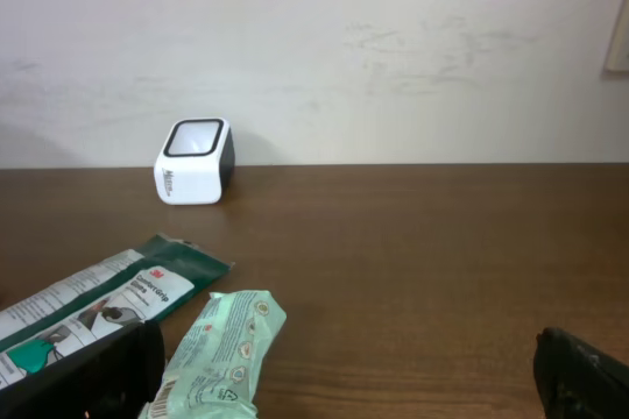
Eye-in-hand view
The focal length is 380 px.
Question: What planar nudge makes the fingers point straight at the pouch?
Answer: 8.5 cm to the left, 12.8 cm down

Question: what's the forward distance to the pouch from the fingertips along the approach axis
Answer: About 12.2 cm

